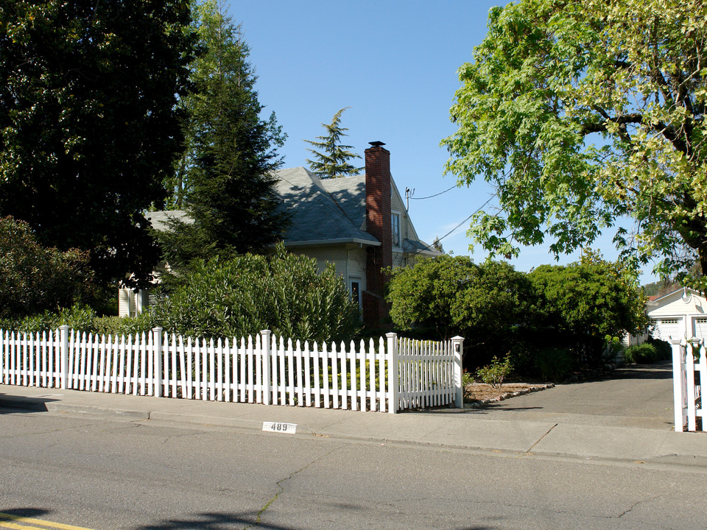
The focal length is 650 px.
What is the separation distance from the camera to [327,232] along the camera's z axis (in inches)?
929

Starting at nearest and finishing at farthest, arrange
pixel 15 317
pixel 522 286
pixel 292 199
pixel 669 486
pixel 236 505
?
pixel 236 505
pixel 669 486
pixel 15 317
pixel 522 286
pixel 292 199

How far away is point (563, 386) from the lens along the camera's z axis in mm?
17523

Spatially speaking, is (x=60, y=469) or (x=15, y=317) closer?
(x=60, y=469)

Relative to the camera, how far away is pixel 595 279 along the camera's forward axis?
19.9 m

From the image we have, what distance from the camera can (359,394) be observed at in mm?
10434

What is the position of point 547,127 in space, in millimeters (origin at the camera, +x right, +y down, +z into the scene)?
(3577, -2537, 12219)

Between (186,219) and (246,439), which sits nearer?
(246,439)

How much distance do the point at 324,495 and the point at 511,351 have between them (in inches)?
559

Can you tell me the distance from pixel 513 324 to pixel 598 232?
7.06m

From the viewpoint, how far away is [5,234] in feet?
53.2

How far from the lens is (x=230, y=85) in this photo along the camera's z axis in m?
24.1

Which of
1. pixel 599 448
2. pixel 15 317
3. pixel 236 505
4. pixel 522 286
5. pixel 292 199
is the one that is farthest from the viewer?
pixel 292 199

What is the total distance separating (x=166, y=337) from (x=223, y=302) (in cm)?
125

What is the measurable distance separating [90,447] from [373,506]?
3975mm

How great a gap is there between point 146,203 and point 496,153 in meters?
13.8

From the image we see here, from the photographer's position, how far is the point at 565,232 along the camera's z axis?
13.0 m

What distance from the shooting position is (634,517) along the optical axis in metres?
5.33

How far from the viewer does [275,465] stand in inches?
276

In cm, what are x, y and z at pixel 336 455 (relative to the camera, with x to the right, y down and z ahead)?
(-20, 223, 763)

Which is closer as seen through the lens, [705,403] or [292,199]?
[705,403]

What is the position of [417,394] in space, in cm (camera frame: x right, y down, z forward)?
(103, 210, 1064)

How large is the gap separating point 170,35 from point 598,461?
68.5 feet
